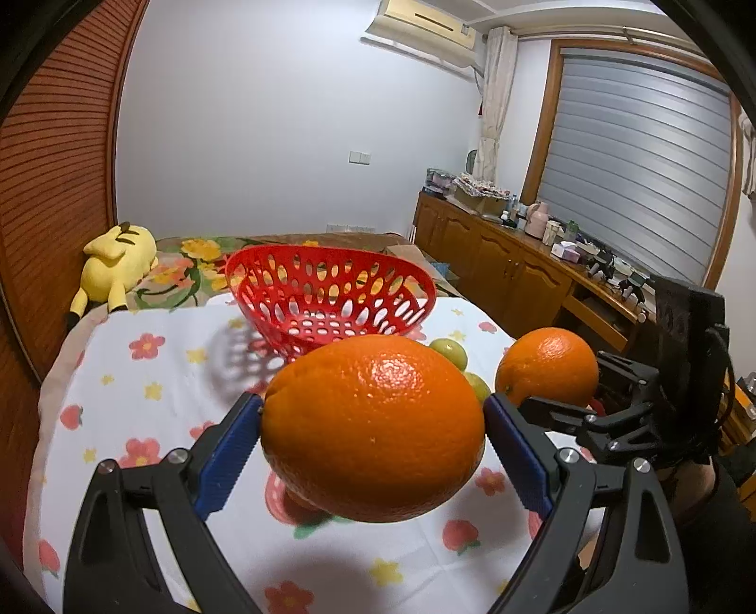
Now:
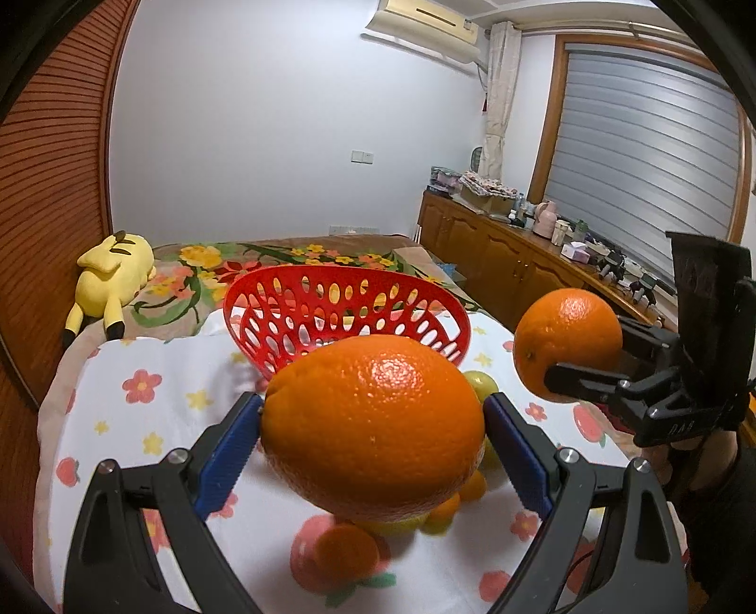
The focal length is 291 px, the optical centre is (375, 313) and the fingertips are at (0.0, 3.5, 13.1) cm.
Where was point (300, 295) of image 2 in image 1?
[291, 271]
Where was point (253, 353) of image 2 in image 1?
[248, 314]
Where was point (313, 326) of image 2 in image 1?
[301, 299]
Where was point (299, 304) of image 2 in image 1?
[290, 278]
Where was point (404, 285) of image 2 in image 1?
[384, 265]
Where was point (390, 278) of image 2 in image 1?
[371, 259]
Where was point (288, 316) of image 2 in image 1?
[280, 288]
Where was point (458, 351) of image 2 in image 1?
[424, 315]
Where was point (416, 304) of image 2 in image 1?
[392, 280]
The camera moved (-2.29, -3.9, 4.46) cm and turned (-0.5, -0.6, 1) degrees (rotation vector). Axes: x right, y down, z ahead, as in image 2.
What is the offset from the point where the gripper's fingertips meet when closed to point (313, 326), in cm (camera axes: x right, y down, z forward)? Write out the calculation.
Same point in image 1: (301, 299)
Lens distortion: small
Without the rotation = (301, 299) rotated by (0.5, 0.6, -1) degrees = (304, 298)
Parallax in y = 298 - 326 = -28 px
Pixels from centre = 298 - 313 = -15 px
Depth = (focal length × move down - pixels from centre × move ahead) / parallax = (291 × (-3.9) - (-15) × 4.46) / (-28) = (-1134.9 - (-66.9)) / (-28) = -1068 / (-28) = 38.1 cm
Right of the camera ≈ -8.3 cm
Down from the camera ≈ 1.7 cm
Offset = (right, down, depth) - fingertips = (-8.3, 1.7, 38.1) - (0.0, 3.5, 13.1) = (-8.3, -1.8, 25.0) cm
Would the fingertips close on that exact spot? no
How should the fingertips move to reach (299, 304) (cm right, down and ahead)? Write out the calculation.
Same point in image 1: (290, 278)
Lens distortion: small
Without the rotation = (290, 278) rotated by (0.5, 0.6, -1) degrees = (293, 277)
Parallax in y = 277 - 304 = -27 px
Pixels from centre = 277 - 313 = -36 px
Depth = (focal length × move down - pixels from centre × move ahead) / parallax = (291 × (-3.9) - (-36) × 4.46) / (-27) = (-1134.9 - (-160.56)) / (-27) = -974.34 / (-27) = 36.1 cm
Right of the camera ≈ -9.8 cm
Down from the camera ≈ -1.2 cm
Offset = (right, down, depth) - fingertips = (-9.8, -1.2, 36.1) - (0.0, 3.5, 13.1) = (-9.8, -4.7, 23.0) cm
Would the fingertips close on that exact spot? no
